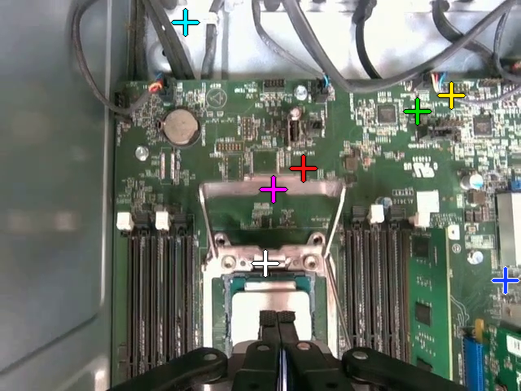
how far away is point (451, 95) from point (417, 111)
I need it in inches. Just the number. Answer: 0.9
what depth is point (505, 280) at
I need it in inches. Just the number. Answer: 7.4
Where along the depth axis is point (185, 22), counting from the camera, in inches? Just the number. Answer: 8.4
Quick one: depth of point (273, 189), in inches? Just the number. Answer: 7.4
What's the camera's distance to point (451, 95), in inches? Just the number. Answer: 7.7
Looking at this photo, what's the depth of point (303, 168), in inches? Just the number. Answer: 7.5
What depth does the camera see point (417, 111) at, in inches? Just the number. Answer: 7.6
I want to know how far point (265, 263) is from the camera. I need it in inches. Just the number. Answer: 7.1
